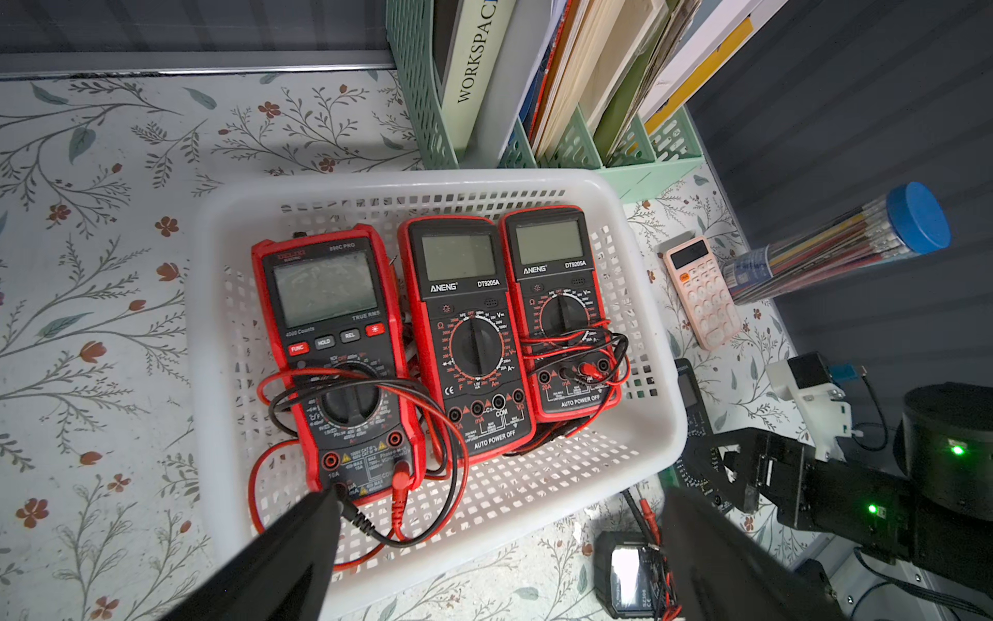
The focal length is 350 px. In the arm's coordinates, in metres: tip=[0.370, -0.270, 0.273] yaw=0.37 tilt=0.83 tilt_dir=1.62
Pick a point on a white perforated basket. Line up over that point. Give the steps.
White perforated basket: pixel (214, 323)
Spot straight below the gripper: (421, 461)
Offset right in the picture ≈ -0.133 m
Offset up in the picture ≈ 0.078 m
Picture right, in the arm's axes = (cos(yaw), sin(yaw)) = (cos(0.37), sin(0.37)) = (0.932, 0.362)
Picture up, in the arm's axes = (-sin(yaw), cos(yaw)) = (-0.362, 0.932)
Move = offset right × picture right + offset up × picture up = -0.133 × (0.932, 0.362) + 0.078 × (-0.362, 0.932) = (-0.152, 0.025) m
Target = tip + move = (0.370, -0.270) + (-0.152, 0.025) = (0.218, -0.245) m
Length of the move = √((-0.152)² + 0.025²) = 0.154 m
Already lined up (within 0.02 m)? 0.154 ≥ 0.02, so no
